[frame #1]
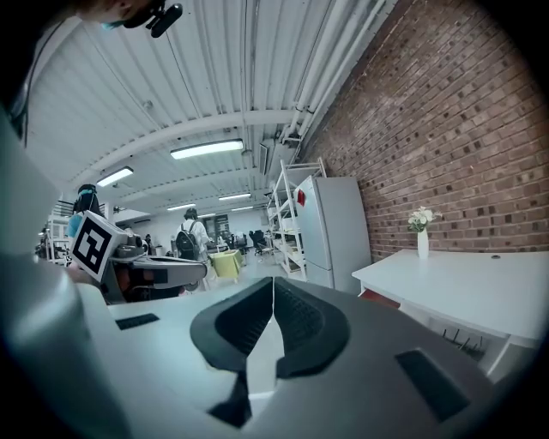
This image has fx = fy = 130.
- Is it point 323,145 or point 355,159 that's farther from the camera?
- Point 323,145 is more distant.
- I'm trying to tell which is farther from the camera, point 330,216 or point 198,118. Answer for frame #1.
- point 198,118
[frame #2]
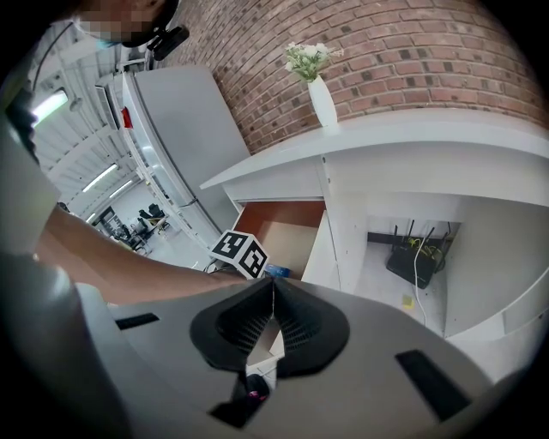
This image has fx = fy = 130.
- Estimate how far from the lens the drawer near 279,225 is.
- It's about 0.41 meters away.
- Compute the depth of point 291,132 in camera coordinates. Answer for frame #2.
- Depth: 0.66 meters.
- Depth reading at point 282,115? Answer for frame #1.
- It's roughly 1.70 meters from the lens.
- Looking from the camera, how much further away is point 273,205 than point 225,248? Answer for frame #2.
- 0.09 meters, approximately.
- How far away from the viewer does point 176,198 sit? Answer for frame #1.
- Point 176,198 sits about 3.98 meters away.
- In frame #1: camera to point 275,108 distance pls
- 1.69 meters, roughly.
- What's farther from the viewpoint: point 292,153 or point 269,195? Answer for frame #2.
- Point 269,195 lies farther out.
